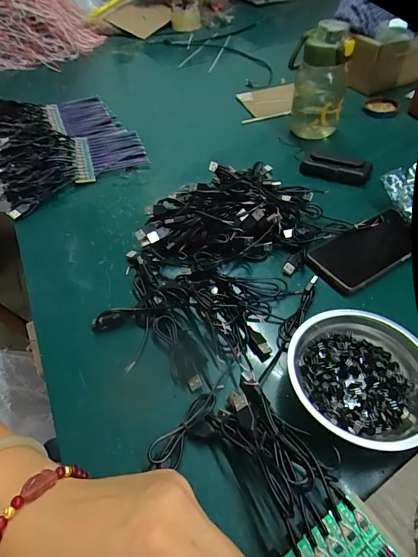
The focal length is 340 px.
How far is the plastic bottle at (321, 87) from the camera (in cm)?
59.6
